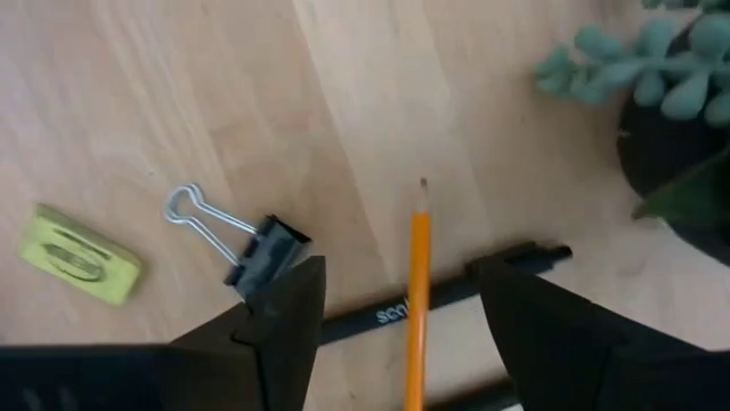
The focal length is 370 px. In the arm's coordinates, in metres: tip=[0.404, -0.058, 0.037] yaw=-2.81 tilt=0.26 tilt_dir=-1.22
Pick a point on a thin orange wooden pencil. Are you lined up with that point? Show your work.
Thin orange wooden pencil: at (418, 299)
Spot straight below the gripper: (393, 241)
Gap right in the image ~ 0.009 m
Gap up in the image ~ -0.020 m
Image right, in the arm's axes = (cos(yaw), sin(yaw)) = (cos(-2.81), sin(-2.81)) = (-0.946, -0.326)
Image up, in the arm's axes = (-sin(yaw), cos(yaw)) = (0.326, -0.946)
Move = gap right * image right + gap up * image up = 0.009 * (-0.946, -0.326) + (-0.020) * (0.326, -0.946) = (-0.015, 0.016) m
New position = tip + move = (0.404, -0.058) + (-0.015, 0.016) = (0.389, -0.042) m
Length of the move = sqrt((-0.015)**2 + 0.016**2) = 0.022 m
Lined up (within 0.02 m)? 0.022 >= 0.02, so no
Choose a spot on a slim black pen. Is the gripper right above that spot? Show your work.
Slim black pen: at (456, 290)
Spot straight below the gripper: (393, 241)
Gap right in the image ~ 0.026 m
Gap up in the image ~ -0.020 m
Image right, in the arm's axes = (cos(yaw), sin(yaw)) = (cos(-2.81), sin(-2.81)) = (-0.946, -0.326)
Image up, in the arm's axes = (-sin(yaw), cos(yaw)) = (0.326, -0.946)
Move = gap right * image right + gap up * image up = 0.026 * (-0.946, -0.326) + (-0.020) * (0.326, -0.946) = (-0.031, 0.010) m
New position = tip + move = (0.404, -0.058) + (-0.031, 0.010) = (0.373, -0.048) m
Length of the move = sqrt((-0.031)**2 + 0.010**2) = 0.033 m
Lined up (within 0.02 m)? 0.033 >= 0.02, so no
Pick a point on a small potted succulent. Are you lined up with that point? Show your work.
Small potted succulent: at (684, 103)
Spot straight below the gripper: (393, 241)
Gap right in the image ~ 0.071 m
Gap up in the image ~ 0.046 m
Image right, in the arm's axes = (cos(yaw), sin(yaw)) = (cos(-2.81), sin(-2.81)) = (-0.946, -0.326)
Image up, in the arm's axes = (-sin(yaw), cos(yaw)) = (0.326, -0.946)
Move = gap right * image right + gap up * image up = 0.071 * (-0.946, -0.326) + 0.046 * (0.326, -0.946) = (-0.052, -0.067) m
New position = tip + move = (0.404, -0.058) + (-0.052, -0.067) = (0.352, -0.125) m
Length of the move = sqrt((-0.052)**2 + (-0.067)**2) = 0.085 m
Lined up (within 0.02 m)? 0.085 >= 0.02, so no
